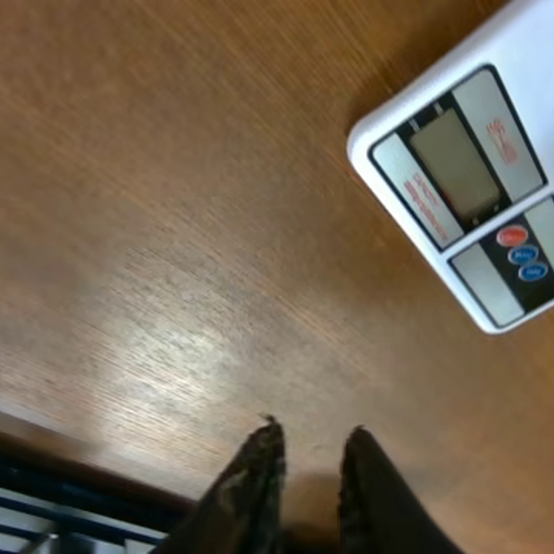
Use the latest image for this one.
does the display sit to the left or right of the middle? right
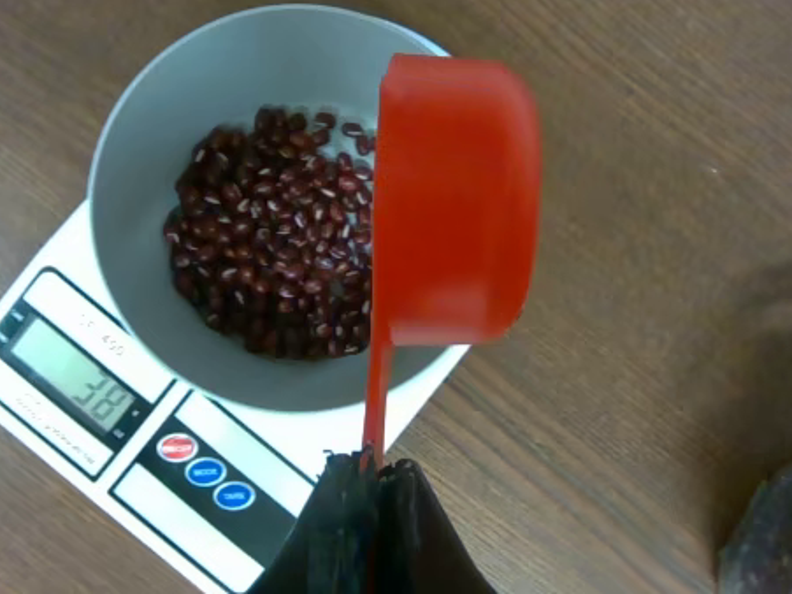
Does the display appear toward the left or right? left
